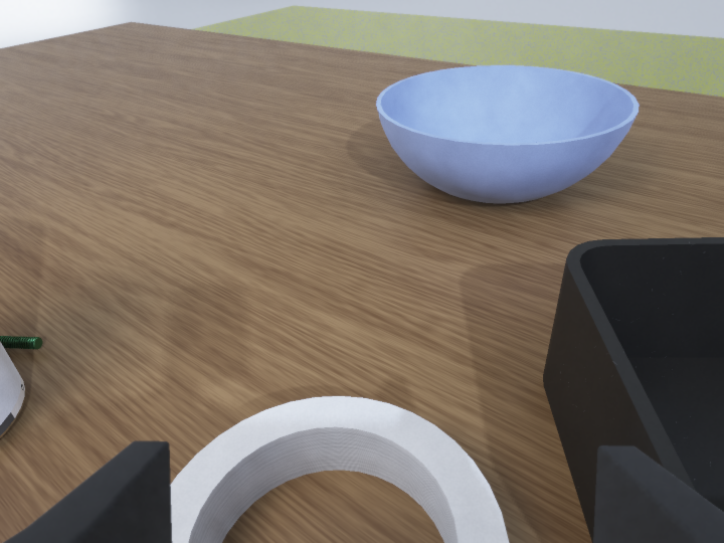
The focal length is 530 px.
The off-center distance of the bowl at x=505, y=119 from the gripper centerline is 10.6 cm right.
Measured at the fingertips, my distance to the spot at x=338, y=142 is 39.6 cm.
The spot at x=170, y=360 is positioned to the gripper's left.
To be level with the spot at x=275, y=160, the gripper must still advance 34.7 cm.
